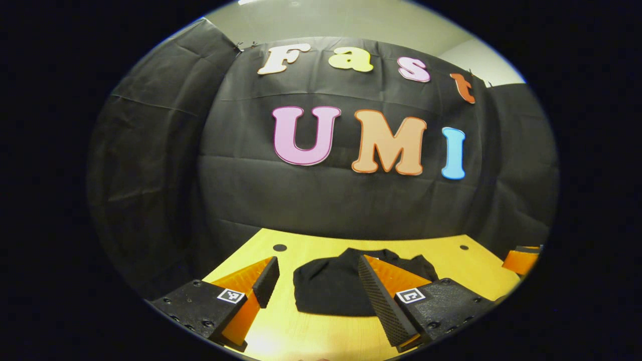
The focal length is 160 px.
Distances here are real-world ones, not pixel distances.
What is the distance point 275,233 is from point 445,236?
87.7 cm

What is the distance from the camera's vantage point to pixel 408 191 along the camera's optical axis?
0.620 m

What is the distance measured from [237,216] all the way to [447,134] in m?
1.130

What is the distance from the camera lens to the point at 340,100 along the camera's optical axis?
59.9 centimetres

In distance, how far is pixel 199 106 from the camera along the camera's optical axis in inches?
21.12

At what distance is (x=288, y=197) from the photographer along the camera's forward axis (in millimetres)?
661

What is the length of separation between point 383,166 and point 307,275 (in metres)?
0.529

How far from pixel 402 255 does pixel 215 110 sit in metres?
1.180

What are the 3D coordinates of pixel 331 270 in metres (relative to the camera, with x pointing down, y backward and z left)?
(0.291, -0.397, -0.031)

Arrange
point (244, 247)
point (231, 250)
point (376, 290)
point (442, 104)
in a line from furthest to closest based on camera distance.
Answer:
point (231, 250) > point (442, 104) > point (244, 247) > point (376, 290)

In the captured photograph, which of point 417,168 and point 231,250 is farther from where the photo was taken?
point 231,250

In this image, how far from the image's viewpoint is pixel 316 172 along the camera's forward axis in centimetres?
64.1

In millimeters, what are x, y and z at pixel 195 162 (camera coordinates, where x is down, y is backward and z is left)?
(-115, -623, 639)

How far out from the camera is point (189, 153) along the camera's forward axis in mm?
552

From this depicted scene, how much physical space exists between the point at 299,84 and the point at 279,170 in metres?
0.465

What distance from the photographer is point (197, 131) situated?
0.580m

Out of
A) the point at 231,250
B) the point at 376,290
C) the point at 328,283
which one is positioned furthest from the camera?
the point at 231,250

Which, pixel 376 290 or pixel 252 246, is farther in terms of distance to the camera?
pixel 252 246

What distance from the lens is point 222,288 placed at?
0.066 metres

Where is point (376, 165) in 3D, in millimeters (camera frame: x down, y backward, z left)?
(-78, -617, -228)

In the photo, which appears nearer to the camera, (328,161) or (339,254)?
(339,254)

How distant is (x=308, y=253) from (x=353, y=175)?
0.381 meters

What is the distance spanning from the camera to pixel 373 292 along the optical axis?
0.274 ft
